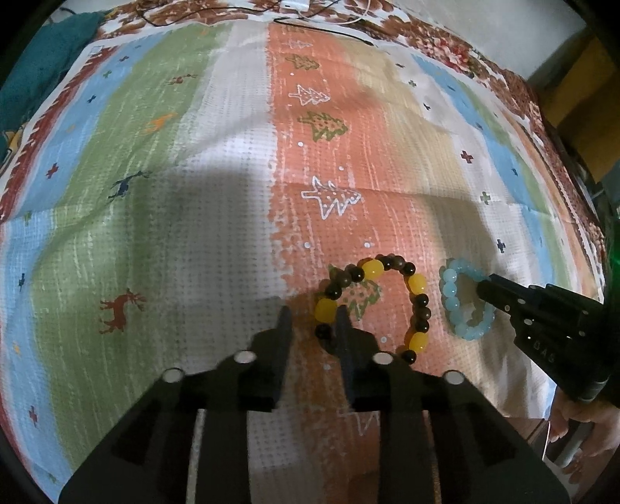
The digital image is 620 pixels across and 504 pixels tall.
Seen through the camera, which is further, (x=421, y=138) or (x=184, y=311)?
(x=421, y=138)

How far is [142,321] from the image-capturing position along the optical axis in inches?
4.12

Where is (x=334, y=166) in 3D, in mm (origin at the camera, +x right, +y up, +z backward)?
(15, 69, -174)

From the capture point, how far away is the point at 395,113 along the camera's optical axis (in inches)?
8.68

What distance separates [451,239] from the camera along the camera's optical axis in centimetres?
18.0

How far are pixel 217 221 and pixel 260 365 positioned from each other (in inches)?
3.72

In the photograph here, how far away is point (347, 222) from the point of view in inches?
6.18

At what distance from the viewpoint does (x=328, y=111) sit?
0.19m

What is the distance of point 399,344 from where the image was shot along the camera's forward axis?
138 mm

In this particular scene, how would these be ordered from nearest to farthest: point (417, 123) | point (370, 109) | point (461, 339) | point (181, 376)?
point (181, 376)
point (461, 339)
point (370, 109)
point (417, 123)

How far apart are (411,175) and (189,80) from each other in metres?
0.25

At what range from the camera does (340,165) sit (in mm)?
176

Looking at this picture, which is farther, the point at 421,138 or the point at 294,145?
the point at 421,138

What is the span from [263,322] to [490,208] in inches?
10.34

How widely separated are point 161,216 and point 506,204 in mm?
357

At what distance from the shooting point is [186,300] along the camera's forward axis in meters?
0.12

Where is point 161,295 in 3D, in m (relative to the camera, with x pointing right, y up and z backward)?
(-0.086, -0.022, -0.113)
